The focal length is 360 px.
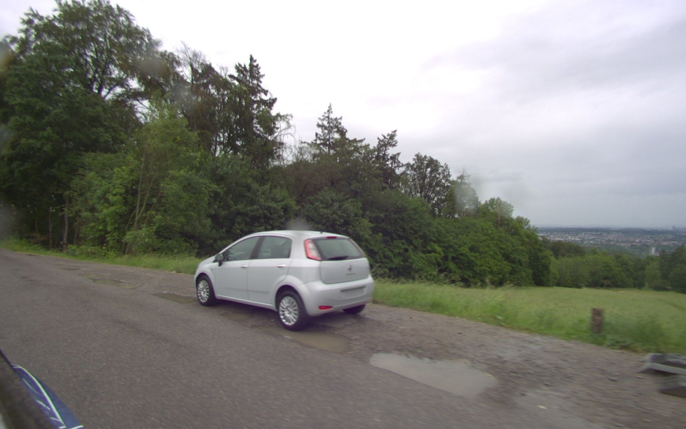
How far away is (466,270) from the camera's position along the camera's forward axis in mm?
63248

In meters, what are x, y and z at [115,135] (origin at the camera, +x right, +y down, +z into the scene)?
(-21.05, -7.16, 33.42)

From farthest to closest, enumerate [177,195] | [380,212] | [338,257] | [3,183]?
1. [380,212]
2. [3,183]
3. [177,195]
4. [338,257]

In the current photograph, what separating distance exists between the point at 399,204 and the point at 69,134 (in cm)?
3848

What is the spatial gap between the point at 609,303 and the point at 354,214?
31.3 meters

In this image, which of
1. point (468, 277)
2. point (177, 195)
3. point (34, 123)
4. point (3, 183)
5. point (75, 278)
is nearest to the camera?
point (75, 278)

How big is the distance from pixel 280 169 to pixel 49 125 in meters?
26.0

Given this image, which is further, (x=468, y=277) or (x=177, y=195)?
(x=468, y=277)

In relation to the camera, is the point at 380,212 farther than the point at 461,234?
No

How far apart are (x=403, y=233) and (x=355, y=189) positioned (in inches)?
372

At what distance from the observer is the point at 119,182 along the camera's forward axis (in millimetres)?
22849

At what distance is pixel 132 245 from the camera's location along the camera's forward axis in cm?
2214

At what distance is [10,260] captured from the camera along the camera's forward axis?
48.6ft

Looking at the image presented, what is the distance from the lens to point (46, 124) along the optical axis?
107 feet

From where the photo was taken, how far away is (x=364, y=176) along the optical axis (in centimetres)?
4992

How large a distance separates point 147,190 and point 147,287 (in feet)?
20.0

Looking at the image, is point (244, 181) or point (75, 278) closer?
point (75, 278)

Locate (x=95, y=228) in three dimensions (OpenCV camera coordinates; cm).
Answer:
(-1817, 96, 2642)

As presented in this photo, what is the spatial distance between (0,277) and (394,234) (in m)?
44.9

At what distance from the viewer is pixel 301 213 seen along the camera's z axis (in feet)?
141

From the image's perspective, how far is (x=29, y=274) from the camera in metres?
10.7

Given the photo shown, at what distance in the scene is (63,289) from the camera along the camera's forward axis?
26.8ft

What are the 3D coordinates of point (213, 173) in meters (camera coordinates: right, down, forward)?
(-11.47, -3.56, 32.12)
